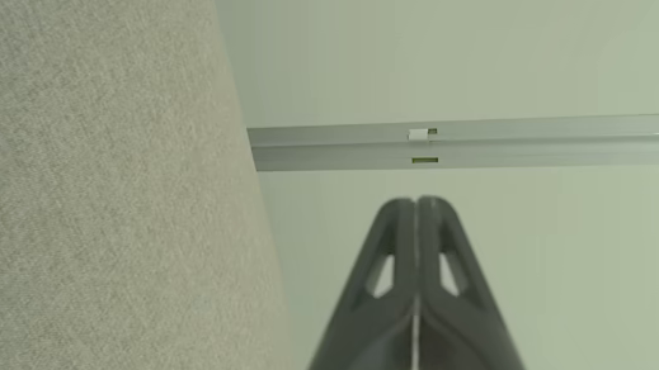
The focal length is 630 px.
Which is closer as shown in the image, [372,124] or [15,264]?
[15,264]

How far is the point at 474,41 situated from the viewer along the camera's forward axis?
0.711m

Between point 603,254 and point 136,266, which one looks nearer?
point 136,266

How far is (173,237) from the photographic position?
0.332 m

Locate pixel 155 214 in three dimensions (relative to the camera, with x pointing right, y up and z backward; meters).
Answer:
(-0.083, -0.014, -0.314)

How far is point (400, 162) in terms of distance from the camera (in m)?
0.823

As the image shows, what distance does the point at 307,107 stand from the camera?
79.6 centimetres

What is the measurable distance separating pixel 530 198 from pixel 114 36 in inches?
24.53

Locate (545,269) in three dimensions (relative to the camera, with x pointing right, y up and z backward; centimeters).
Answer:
(30.5, -11.7, -84.0)

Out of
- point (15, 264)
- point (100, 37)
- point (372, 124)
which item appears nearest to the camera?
point (15, 264)

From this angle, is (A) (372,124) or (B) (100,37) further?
(A) (372,124)

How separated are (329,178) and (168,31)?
0.535 metres

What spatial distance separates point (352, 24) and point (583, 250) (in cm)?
43.3

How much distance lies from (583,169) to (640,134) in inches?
3.12

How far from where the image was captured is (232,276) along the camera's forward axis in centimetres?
42.0

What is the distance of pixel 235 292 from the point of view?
0.424 m

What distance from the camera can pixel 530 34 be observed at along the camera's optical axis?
68.4 cm

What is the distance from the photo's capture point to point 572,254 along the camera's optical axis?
2.692 feet

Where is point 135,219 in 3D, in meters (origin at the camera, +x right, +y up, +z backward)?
(-0.088, -0.016, -0.297)

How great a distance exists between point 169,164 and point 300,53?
0.449m

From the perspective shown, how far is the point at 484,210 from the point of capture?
823 mm

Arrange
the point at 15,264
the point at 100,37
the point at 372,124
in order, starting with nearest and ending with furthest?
1. the point at 15,264
2. the point at 100,37
3. the point at 372,124

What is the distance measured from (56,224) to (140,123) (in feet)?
0.258
